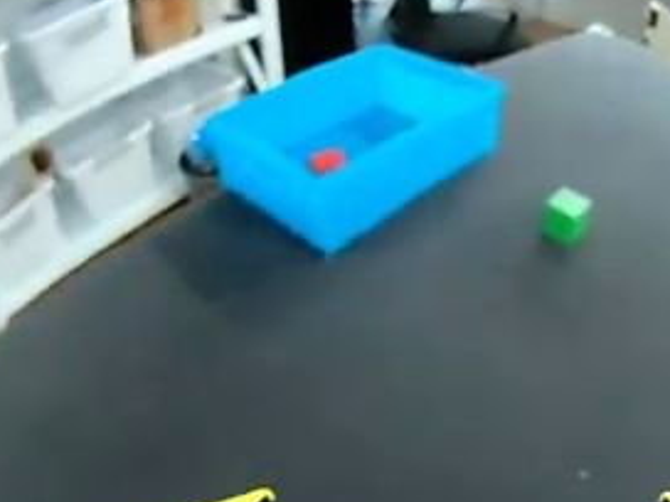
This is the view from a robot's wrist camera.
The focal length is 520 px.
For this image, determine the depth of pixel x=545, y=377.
Looking through the camera, pixel x=545, y=377 is about 0.297 metres away.
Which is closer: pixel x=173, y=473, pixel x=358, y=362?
Of the two, pixel x=173, y=473 and pixel x=358, y=362, the one nearest the camera is pixel x=173, y=473.
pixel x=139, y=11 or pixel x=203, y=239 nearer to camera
Between pixel x=203, y=239 and pixel x=139, y=11, the nearer to the camera turns out to be pixel x=203, y=239.
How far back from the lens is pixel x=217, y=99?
The camera is separated from pixel x=217, y=99 by 1.562 metres.
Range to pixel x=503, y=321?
From where the picture was taken, pixel x=503, y=321 is about 0.336 metres away.
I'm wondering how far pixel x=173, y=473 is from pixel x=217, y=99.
The distance from pixel x=217, y=99 to pixel x=173, y=473 is 1.447 metres.
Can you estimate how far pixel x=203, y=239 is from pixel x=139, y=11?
The vector from pixel x=139, y=11 to pixel x=203, y=239 has a length of 1.161 metres.
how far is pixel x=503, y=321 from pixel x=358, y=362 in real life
The segment joining pixel x=358, y=362 and pixel x=503, y=321 has a length of 0.103 metres.
